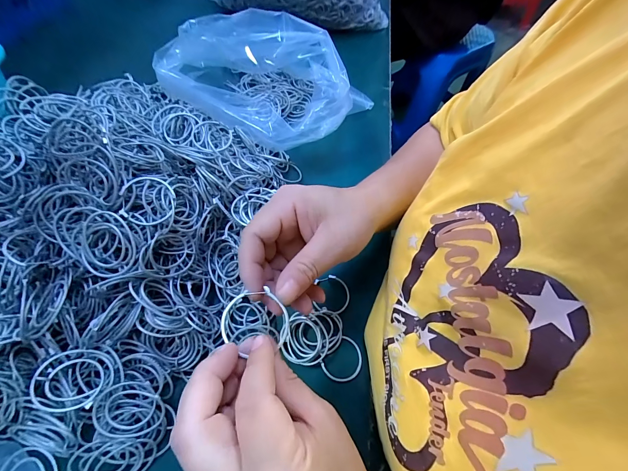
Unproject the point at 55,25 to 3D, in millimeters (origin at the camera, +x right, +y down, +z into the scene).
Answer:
(-423, -344, 491)

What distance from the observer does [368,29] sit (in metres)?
0.505

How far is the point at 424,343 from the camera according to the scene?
7.51 inches

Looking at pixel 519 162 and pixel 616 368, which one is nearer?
pixel 616 368

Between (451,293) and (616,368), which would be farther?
(451,293)

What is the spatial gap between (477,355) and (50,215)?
308 millimetres

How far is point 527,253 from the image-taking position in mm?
156

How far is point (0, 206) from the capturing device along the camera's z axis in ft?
0.804

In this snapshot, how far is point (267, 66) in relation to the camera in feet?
1.231

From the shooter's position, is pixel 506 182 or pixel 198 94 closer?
pixel 506 182

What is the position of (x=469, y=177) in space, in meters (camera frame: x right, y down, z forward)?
(0.098, -0.037, 0.194)

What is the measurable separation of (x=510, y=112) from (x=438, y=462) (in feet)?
0.617

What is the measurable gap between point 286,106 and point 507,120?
306mm

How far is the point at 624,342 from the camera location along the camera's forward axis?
112mm

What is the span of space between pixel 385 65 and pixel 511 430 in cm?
51.1

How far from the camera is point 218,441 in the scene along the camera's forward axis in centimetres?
13.4

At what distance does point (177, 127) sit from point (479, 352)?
33.6 centimetres

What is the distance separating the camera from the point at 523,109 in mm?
168

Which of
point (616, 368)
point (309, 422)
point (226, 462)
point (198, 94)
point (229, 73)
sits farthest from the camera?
point (229, 73)

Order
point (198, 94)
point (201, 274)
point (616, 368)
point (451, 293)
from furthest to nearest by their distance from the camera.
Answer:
point (198, 94) → point (201, 274) → point (451, 293) → point (616, 368)

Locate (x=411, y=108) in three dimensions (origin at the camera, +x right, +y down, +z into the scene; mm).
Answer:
(314, -412, 989)

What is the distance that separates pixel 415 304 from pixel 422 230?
2.10 inches

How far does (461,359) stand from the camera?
170 millimetres
